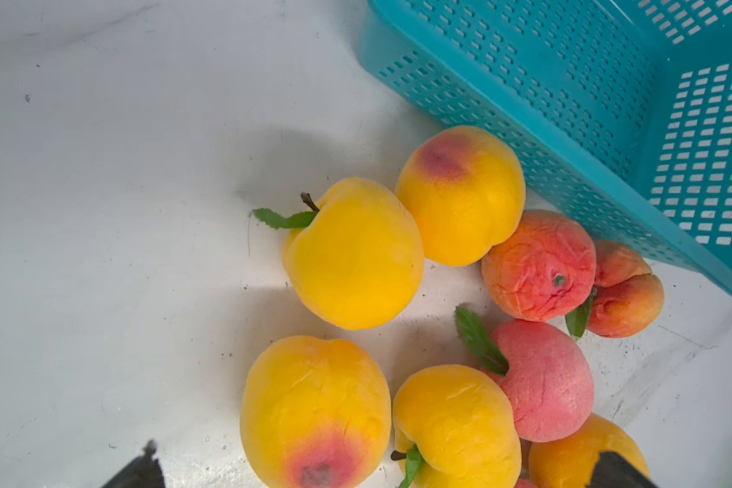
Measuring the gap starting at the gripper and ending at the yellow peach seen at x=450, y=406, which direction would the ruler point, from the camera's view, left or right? Right
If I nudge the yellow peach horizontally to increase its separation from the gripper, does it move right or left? Right
